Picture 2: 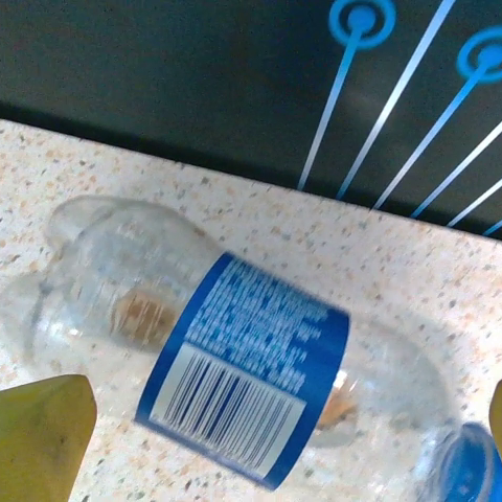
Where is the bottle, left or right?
Left
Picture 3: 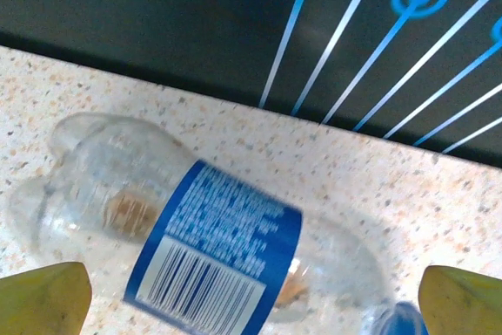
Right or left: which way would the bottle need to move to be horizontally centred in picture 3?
Right
